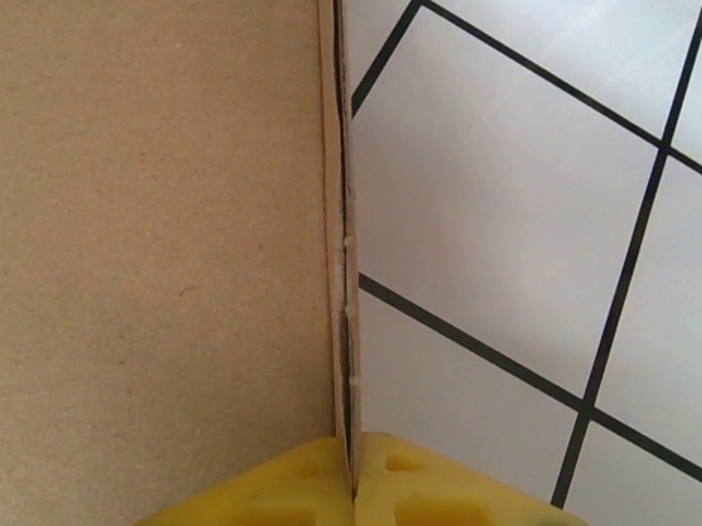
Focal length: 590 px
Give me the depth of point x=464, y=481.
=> Around 7.4 cm
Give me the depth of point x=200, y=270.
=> Around 13.8 cm
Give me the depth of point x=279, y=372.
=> Around 13.6 cm
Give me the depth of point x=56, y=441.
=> Around 12.2 cm
